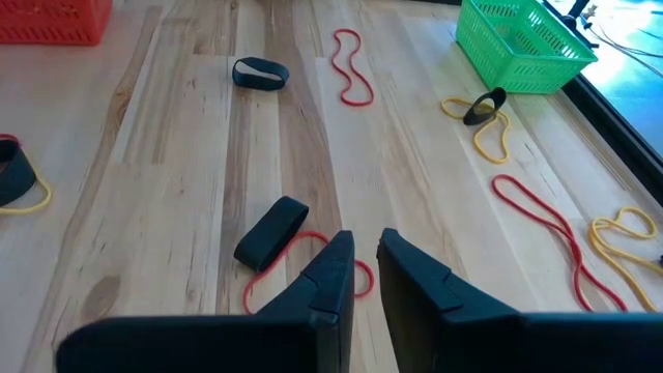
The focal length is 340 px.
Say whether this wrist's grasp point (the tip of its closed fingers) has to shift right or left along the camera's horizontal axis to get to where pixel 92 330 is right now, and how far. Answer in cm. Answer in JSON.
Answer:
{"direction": "left", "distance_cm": 3.6}

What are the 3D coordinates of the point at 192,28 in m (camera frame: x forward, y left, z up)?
(0.385, 0.169, 0.183)

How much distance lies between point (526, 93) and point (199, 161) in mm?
381

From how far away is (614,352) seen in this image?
0.035 meters

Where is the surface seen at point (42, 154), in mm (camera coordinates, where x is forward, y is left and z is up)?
(252, 224, 24)

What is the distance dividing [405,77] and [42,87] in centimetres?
35.5

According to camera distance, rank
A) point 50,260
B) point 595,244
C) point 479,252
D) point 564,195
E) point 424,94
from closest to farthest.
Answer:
point 50,260, point 479,252, point 595,244, point 564,195, point 424,94

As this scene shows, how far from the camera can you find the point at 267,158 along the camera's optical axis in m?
0.284

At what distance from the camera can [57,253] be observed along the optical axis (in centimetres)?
21.0

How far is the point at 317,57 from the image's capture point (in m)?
0.388

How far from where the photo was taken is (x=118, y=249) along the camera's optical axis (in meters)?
0.218

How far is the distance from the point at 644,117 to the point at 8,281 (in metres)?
2.822

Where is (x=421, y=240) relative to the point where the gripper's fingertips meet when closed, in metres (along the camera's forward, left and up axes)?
(0.149, -0.053, -0.023)

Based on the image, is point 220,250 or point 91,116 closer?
point 220,250

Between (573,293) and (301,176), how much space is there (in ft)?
0.745

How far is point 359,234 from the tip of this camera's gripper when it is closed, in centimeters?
14.5

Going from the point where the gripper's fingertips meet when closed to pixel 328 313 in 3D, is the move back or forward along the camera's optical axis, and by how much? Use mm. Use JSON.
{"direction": "back", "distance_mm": 52}

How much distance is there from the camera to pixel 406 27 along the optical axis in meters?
0.466

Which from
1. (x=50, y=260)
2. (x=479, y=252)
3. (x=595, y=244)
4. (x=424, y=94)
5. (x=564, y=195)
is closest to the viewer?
(x=50, y=260)

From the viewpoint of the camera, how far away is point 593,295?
25.2 cm

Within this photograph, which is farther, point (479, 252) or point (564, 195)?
point (564, 195)

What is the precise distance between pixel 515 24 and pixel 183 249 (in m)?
0.507

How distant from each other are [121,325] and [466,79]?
0.440 meters

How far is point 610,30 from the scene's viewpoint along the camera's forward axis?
9.239ft

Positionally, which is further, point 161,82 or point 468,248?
point 161,82

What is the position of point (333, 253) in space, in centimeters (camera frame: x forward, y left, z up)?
(8.5, 0.1, -1.7)

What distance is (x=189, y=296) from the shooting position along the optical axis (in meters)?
0.207
